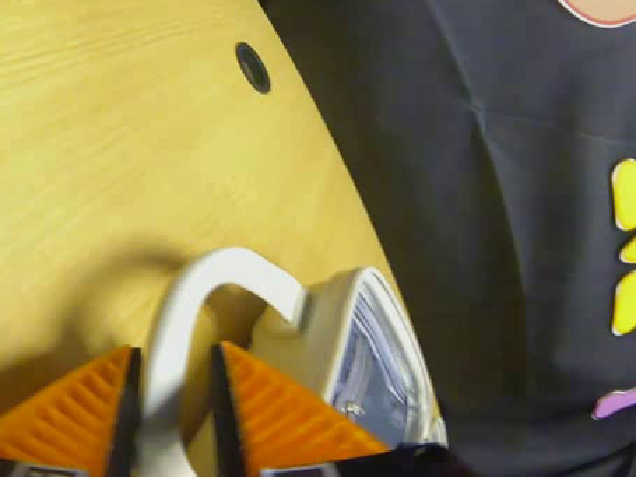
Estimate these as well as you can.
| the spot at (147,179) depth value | 197 millimeters. |
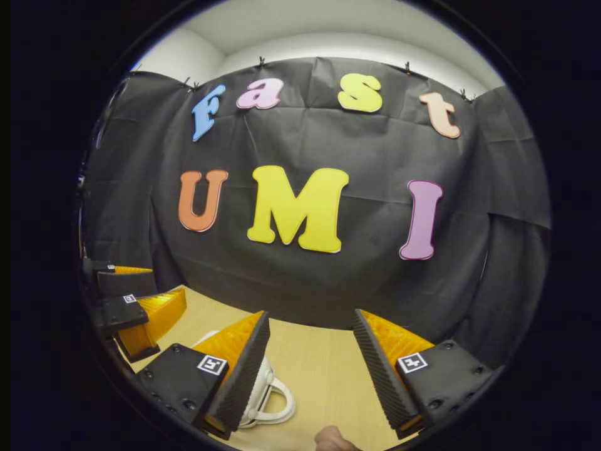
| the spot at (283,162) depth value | 736 millimeters. |
